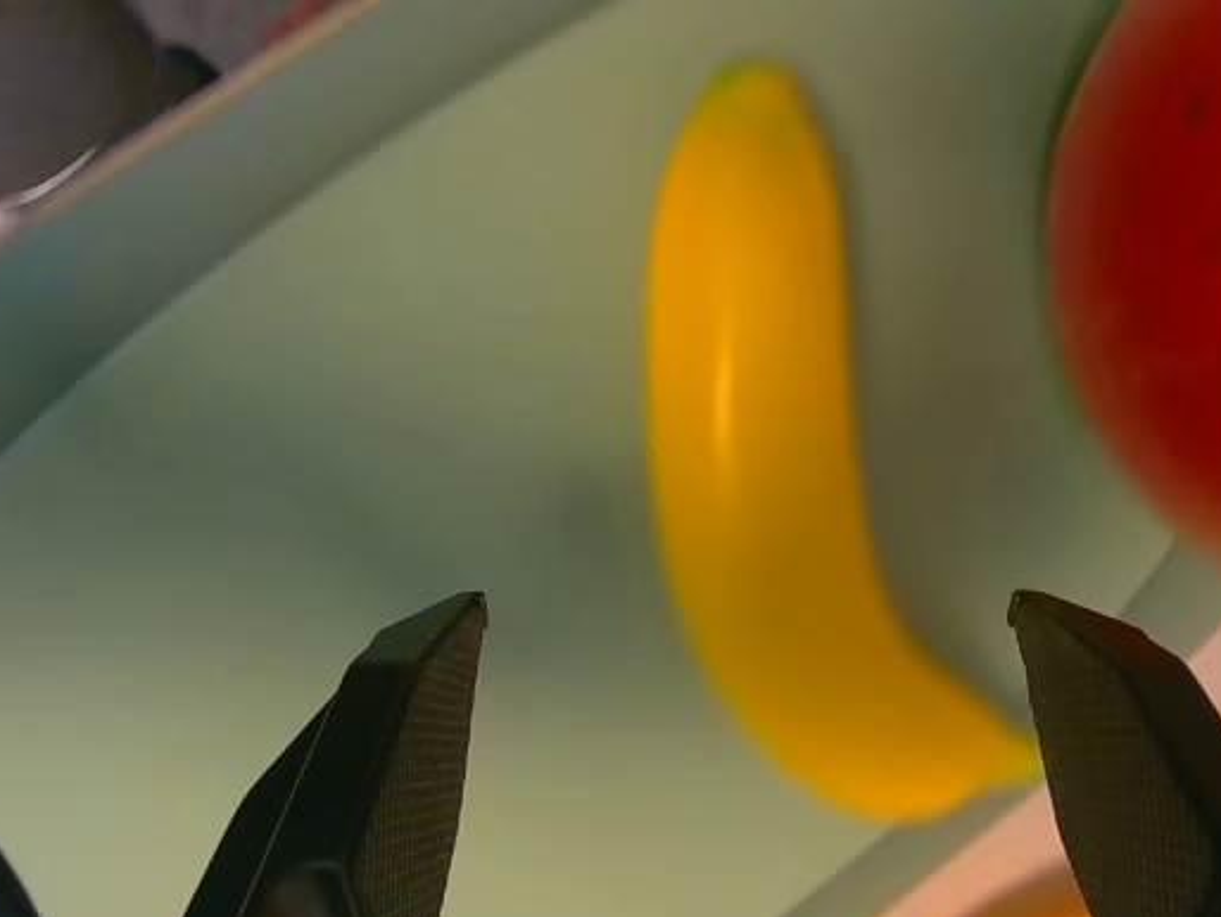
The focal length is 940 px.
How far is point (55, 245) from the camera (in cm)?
14.8
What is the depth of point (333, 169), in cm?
15.5
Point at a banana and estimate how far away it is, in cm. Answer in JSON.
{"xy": [804, 642], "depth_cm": 18.8}
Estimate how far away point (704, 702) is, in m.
0.20
